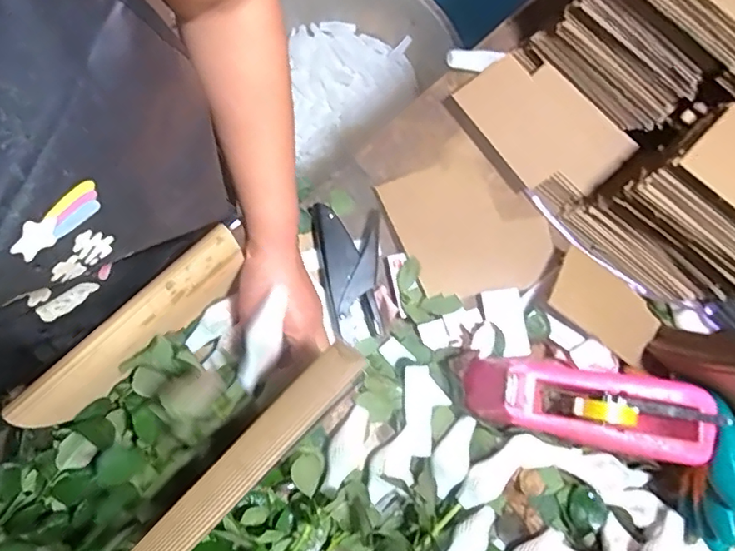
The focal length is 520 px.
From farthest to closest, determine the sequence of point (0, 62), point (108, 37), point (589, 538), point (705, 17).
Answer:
point (589, 538)
point (705, 17)
point (108, 37)
point (0, 62)

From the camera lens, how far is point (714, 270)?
535 millimetres

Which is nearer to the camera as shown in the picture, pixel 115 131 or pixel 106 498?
pixel 115 131

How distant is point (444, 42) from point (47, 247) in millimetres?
1133

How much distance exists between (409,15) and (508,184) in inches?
30.37

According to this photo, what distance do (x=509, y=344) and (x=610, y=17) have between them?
0.34 meters

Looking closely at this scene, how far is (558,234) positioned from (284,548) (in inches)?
17.33

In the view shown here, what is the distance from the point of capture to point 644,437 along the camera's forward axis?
499 millimetres

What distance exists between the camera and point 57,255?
0.25 metres

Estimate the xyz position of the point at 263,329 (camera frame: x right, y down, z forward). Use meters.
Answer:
(-0.092, 0.047, 0.439)

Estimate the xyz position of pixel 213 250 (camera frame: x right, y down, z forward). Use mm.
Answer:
(-121, -20, 389)

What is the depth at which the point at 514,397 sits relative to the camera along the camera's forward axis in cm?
48.0

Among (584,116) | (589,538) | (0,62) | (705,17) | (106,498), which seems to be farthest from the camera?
(584,116)

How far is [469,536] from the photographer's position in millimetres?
509

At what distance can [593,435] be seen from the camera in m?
0.51

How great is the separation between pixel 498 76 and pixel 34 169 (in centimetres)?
55.7

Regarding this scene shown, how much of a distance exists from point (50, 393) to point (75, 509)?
0.15 meters

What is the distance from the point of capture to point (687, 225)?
1.703 feet

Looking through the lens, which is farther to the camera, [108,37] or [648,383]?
[648,383]

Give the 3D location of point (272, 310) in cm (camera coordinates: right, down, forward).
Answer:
(-8.4, 3.1, 44.2)

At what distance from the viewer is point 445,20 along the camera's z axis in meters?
1.17

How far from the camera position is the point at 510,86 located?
0.64 m

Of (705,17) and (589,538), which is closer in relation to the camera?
(705,17)
